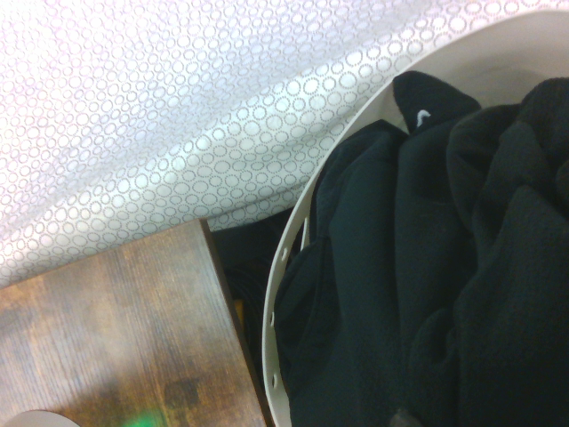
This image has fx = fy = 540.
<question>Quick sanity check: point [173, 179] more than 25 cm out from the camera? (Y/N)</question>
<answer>Y</answer>
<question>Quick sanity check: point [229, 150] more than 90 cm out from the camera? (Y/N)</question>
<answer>N</answer>
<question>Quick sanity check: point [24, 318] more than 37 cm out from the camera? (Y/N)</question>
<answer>Y</answer>
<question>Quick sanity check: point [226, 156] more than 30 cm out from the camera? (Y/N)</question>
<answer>Y</answer>
